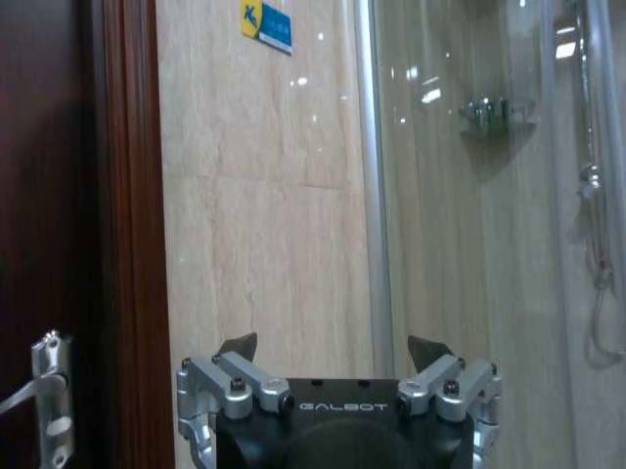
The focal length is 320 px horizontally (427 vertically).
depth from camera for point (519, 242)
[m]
About 0.592 metres
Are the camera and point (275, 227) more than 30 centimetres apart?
Yes
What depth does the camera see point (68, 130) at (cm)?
About 47.6 centimetres
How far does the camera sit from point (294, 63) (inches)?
About 26.5 inches
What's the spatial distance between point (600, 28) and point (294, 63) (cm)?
About 53.2 centimetres
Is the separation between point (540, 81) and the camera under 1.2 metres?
Yes
